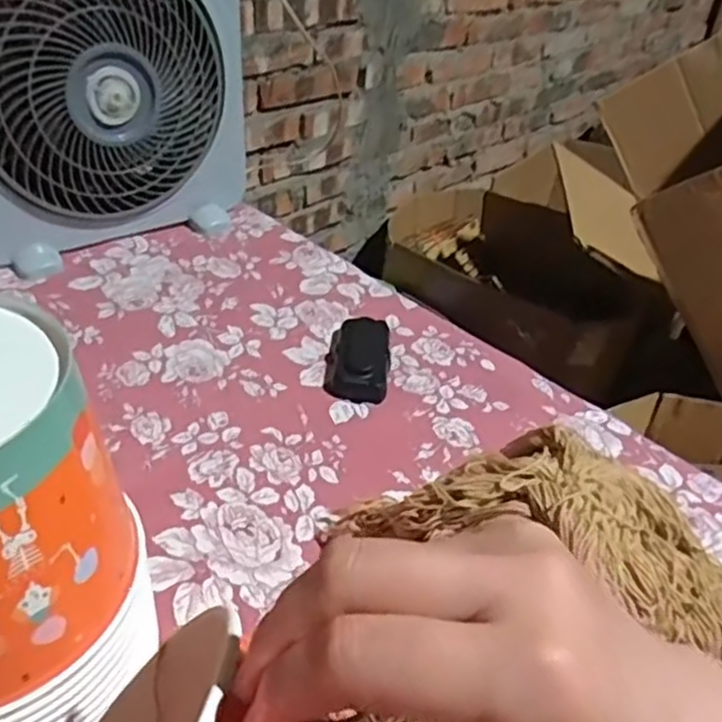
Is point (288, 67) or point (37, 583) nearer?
point (37, 583)

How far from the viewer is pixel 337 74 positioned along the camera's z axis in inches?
49.98

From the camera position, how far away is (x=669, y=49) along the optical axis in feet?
7.624

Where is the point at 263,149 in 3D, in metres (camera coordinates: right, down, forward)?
(-0.169, -0.366, 1.221)

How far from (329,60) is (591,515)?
41.39 inches

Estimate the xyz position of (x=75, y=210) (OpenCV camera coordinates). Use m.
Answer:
(-0.305, -0.161, 0.753)

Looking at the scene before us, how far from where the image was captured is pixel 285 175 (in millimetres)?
1286

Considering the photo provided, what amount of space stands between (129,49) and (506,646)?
27.91 inches

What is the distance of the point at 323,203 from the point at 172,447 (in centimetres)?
92.1

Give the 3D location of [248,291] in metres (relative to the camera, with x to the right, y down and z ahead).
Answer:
(-0.119, -0.074, 0.751)

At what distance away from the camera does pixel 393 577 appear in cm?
17.7

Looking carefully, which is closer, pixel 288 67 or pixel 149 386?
pixel 149 386

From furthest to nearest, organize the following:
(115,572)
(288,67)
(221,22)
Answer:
(288,67), (221,22), (115,572)

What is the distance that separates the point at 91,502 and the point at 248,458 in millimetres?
237

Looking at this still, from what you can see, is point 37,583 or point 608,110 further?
point 608,110

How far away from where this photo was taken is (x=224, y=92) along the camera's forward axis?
31.63 inches

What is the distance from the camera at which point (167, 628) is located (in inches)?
17.37

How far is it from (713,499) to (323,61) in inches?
38.79

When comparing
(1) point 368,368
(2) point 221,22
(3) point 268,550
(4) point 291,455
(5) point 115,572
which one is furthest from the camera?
(2) point 221,22

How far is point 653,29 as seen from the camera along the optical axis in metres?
2.183

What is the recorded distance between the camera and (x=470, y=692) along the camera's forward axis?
15.4cm

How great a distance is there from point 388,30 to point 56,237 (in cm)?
82.1

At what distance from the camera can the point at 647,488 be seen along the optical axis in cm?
46.7
